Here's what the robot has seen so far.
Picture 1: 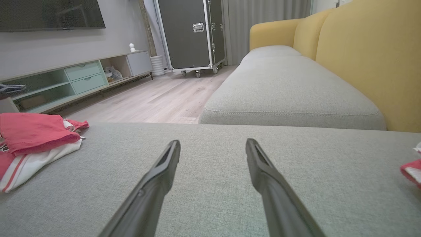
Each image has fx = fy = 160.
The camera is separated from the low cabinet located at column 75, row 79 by 174.4 centimetres.
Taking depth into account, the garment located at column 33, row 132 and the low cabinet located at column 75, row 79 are 194.0 centimetres apart.
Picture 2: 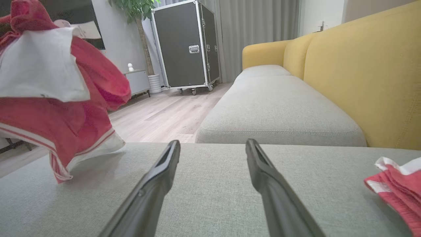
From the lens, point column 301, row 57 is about 135.6 centimetres away.
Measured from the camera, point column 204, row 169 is 30.1 centimetres away.
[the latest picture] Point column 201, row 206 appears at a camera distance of 22.5 centimetres.
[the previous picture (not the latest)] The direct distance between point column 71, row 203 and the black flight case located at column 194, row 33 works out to 256.3 centimetres.
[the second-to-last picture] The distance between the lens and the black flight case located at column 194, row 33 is 228.5 centimetres.
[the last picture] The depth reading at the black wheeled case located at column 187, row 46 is 239.9 centimetres.
